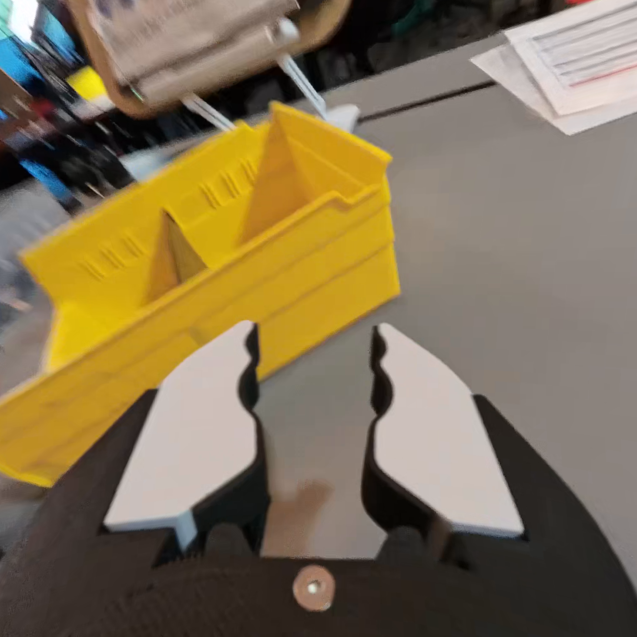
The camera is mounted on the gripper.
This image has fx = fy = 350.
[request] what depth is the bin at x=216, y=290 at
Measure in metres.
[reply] 0.194 metres.
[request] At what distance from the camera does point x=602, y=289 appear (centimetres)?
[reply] 21.5 centimetres.
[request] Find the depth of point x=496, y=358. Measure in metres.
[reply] 0.209 metres.
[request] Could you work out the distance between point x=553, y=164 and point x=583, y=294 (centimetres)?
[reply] 15.1 centimetres.
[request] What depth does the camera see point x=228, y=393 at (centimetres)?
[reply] 9.1 centimetres.
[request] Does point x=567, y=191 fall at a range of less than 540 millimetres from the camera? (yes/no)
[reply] Yes.
